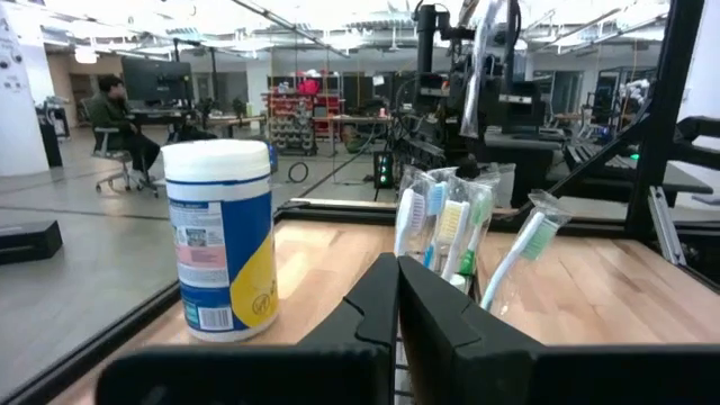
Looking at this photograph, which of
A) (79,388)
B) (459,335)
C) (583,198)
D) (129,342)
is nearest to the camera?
(459,335)

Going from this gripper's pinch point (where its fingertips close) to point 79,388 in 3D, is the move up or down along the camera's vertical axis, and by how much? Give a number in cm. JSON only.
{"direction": "down", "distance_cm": 14.8}

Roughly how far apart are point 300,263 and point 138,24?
5.280 meters

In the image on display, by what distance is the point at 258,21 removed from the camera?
4.603 m

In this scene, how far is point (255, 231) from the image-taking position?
1.261 ft

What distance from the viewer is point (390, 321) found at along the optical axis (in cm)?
6.7

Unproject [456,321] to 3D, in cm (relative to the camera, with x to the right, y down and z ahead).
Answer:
(1.7, 2.1, 6.6)

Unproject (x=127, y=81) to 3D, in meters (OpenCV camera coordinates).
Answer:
(-2.444, -1.299, 3.743)

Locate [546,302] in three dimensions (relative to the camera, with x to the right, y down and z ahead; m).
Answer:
(0.242, 0.126, 0.479)

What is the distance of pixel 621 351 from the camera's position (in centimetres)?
3.5

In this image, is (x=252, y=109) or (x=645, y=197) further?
(x=252, y=109)

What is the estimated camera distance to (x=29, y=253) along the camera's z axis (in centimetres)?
259.4

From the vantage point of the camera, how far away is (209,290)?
380 mm

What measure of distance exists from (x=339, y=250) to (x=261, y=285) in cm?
25.7

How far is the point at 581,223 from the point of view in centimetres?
71.8

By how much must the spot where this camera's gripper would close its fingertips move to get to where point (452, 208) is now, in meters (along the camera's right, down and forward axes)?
(0.050, -0.018, 0.135)

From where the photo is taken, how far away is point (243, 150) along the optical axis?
365 millimetres

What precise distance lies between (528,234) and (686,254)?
635 millimetres

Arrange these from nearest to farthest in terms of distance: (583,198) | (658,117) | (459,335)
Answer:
1. (459,335)
2. (658,117)
3. (583,198)

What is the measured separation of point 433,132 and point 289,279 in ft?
1.384

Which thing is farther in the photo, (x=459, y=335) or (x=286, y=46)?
(x=286, y=46)

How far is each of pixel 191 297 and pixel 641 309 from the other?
544mm

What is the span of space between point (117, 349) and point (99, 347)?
0.021 metres

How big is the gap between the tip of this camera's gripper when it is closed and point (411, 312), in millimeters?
25

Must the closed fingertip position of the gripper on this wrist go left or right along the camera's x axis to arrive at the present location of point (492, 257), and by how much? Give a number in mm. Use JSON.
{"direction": "right", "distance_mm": 208}

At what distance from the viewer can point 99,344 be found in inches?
14.51

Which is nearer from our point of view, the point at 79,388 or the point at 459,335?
the point at 459,335
